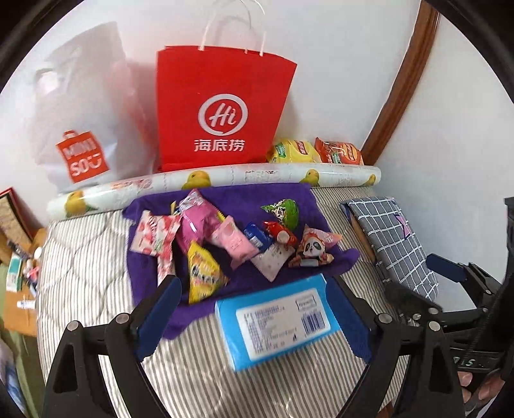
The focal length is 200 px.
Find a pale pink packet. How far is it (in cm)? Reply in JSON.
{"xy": [227, 237], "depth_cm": 29.2}
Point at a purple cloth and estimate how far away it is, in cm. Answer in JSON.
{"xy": [241, 202], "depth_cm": 38.3}
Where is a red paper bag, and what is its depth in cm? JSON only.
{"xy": [222, 99], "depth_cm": 27.2}
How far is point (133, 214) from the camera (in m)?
0.305
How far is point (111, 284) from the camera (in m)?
0.242
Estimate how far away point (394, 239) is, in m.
0.402
